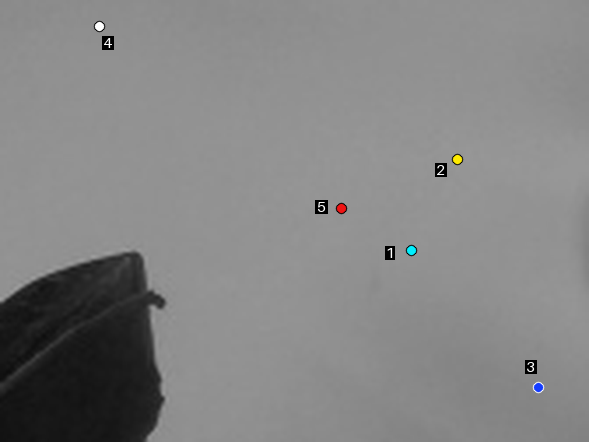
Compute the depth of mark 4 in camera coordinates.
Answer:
Around 40.9 cm.
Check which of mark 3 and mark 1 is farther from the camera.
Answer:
Mark 1 lies farther out.
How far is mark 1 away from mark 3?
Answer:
approx 6.6 cm
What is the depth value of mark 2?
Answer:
Its depth is about 27.5 cm.
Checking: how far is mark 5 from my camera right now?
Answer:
It's roughly 27.2 cm from the lens.
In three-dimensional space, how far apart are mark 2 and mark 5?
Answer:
Roughly 4.6 cm in a straight line.
